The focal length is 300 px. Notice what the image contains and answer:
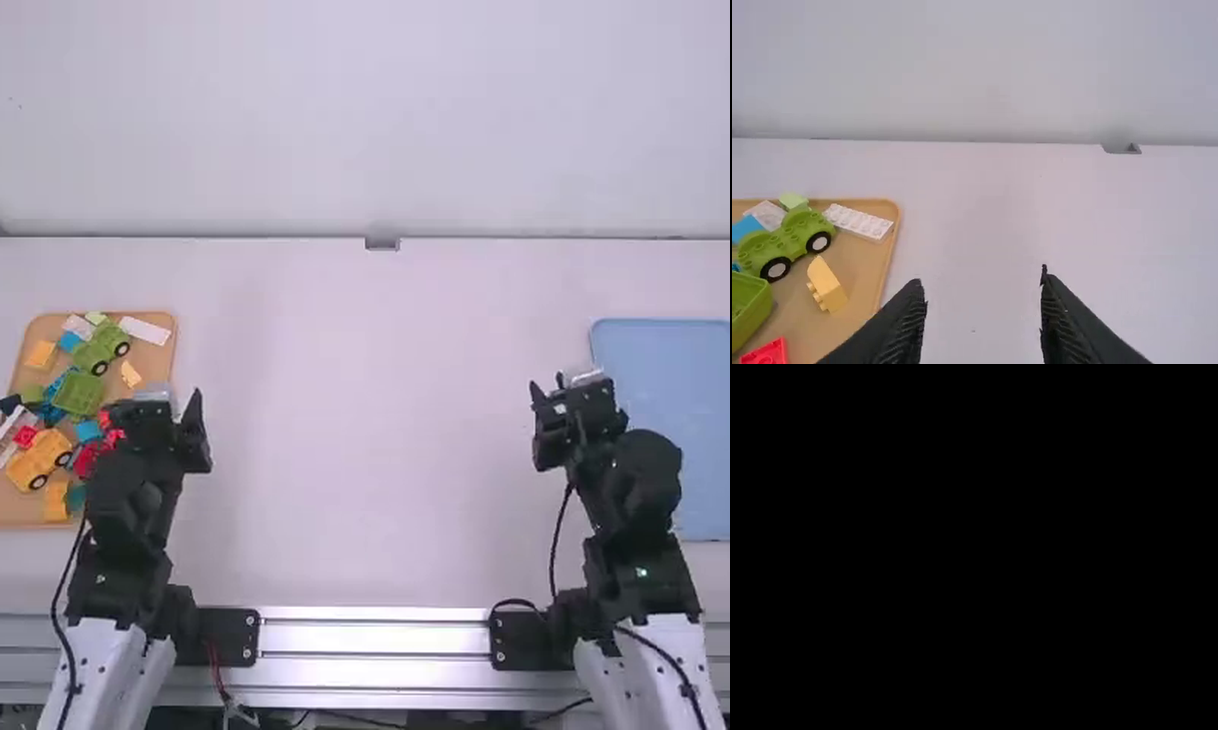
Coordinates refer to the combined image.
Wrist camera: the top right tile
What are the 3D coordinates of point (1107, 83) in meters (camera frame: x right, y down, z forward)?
(0.217, -0.176, 0.508)

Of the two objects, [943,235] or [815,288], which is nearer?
[815,288]

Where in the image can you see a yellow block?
(827,285)

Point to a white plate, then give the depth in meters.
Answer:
[860,221], 0.377 meters

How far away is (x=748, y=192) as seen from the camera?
1.425 ft

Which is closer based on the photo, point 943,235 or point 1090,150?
point 943,235

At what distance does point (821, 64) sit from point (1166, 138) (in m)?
0.644

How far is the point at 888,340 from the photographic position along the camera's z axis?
6.3 centimetres

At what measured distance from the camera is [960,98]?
53.1cm

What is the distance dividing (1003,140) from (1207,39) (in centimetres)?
36.3

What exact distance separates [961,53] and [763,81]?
35.2cm

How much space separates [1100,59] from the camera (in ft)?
1.591

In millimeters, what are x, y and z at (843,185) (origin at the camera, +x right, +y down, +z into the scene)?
(-210, 1, 451)

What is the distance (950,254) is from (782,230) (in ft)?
0.666

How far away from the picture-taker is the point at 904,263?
0.345 meters

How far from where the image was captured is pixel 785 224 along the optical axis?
35.2 centimetres

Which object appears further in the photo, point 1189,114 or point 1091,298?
point 1189,114

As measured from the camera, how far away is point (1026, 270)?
338 millimetres

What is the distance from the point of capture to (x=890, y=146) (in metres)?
0.537
